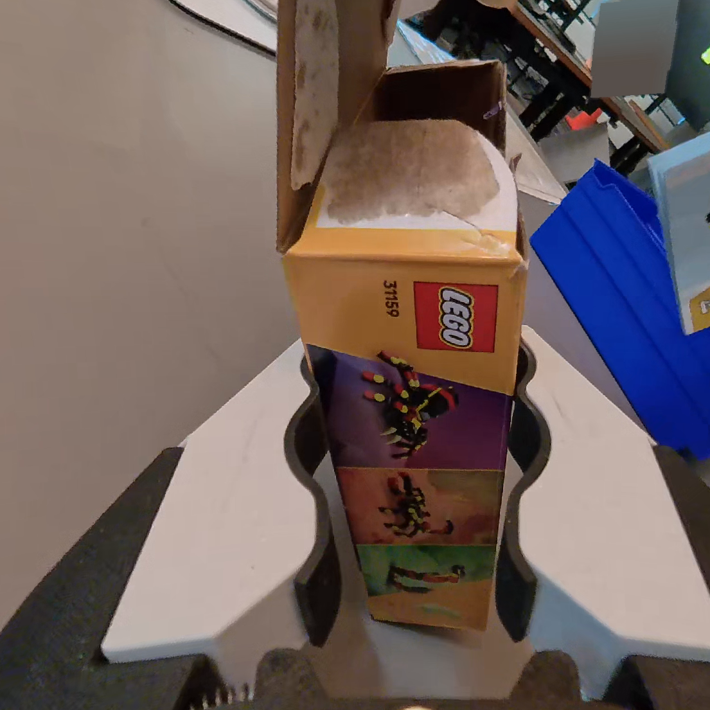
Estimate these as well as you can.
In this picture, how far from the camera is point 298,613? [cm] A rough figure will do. 7 cm
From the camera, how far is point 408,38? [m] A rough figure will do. 0.70 m
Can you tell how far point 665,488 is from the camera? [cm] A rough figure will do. 8 cm
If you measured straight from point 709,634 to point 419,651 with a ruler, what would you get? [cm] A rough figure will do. 16 cm
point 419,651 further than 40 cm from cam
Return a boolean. false
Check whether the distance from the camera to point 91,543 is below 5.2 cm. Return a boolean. false
